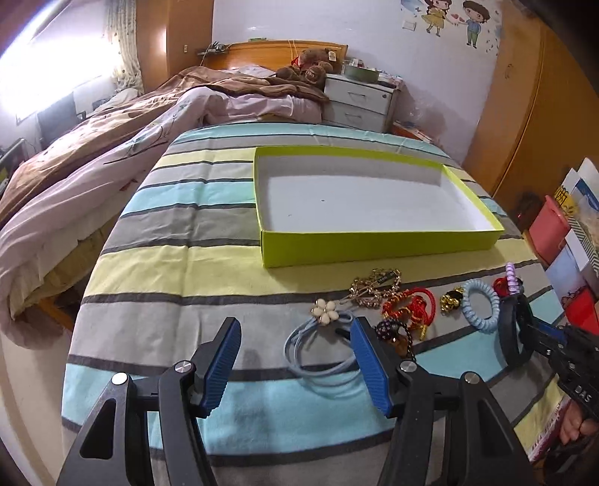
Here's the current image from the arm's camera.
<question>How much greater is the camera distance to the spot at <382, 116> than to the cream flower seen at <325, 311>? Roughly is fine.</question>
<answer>90 cm.</answer>
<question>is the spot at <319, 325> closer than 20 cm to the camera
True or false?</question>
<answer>True.</answer>
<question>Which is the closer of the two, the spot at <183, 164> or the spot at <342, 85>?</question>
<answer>The spot at <183, 164>.</answer>
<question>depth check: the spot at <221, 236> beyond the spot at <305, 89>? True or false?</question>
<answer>False.</answer>
